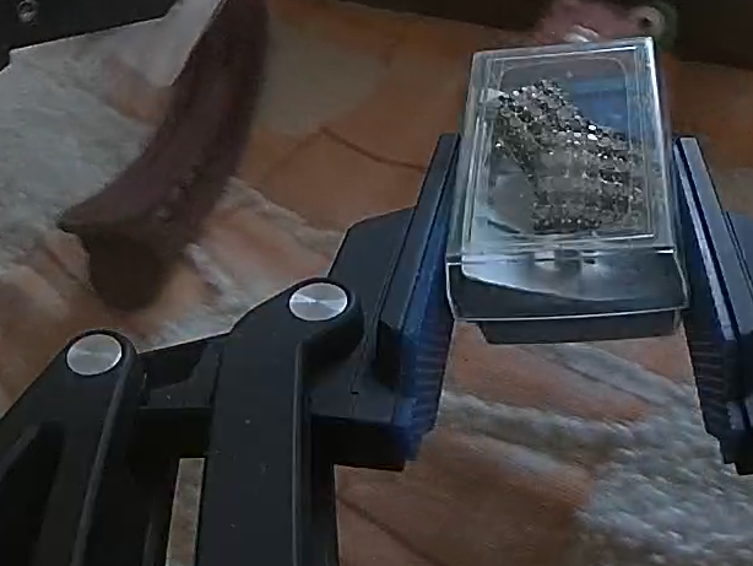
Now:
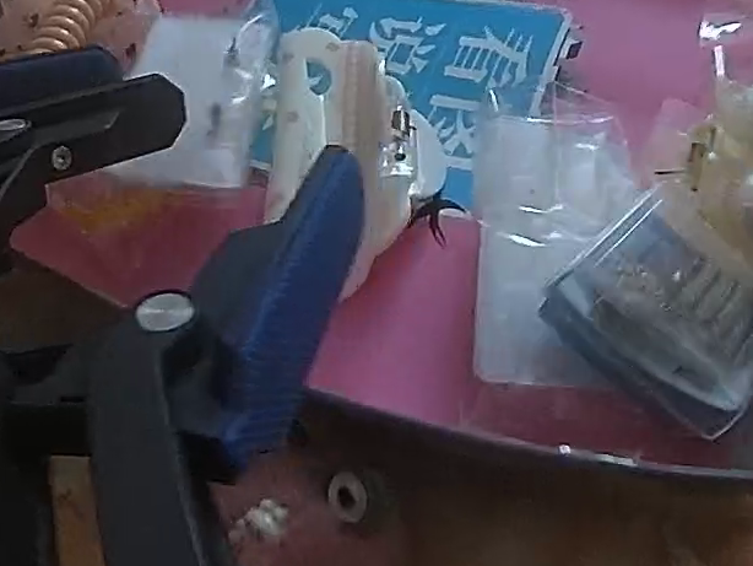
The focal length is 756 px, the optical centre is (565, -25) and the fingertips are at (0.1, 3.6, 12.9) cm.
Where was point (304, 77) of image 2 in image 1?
out of view
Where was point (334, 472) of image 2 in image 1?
[633, 7]
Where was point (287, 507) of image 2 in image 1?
[597, 31]
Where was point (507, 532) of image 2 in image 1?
[744, 94]
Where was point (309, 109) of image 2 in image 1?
out of view
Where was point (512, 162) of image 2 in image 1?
out of view
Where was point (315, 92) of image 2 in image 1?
out of view
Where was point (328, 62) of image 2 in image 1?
out of view
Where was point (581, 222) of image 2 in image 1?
out of view
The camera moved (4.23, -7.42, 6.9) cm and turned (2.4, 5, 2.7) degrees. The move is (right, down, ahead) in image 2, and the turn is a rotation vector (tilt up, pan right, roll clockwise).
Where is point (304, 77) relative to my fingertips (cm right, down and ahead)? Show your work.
In image 1: out of view, so can't triangulate
Estimated depth ≈ 19.3 cm
Right of the camera ≈ -7.0 cm
Down from the camera ≈ 2.8 cm
Offset = (right, down, depth) − fingertips = (-7.0, 2.8, 19.3) − (0.1, 3.6, 12.9) = (-7.1, -0.8, 6.4) cm
If I closed now, would that point be between the fingertips? no
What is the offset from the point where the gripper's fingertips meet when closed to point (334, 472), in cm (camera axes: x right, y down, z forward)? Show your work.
In image 1: (633, 7)
Lens distortion: too large to triangulate
Estimated depth ≈ 11.1 cm
Right of the camera ≈ -4.2 cm
Down from the camera ≈ 9.1 cm
Offset = (right, down, depth) − fingertips = (-4.2, 9.1, 11.1) − (0.1, 3.6, 12.9) = (-4.3, 5.5, -1.8) cm
If I closed now, would that point be between the fingertips? no
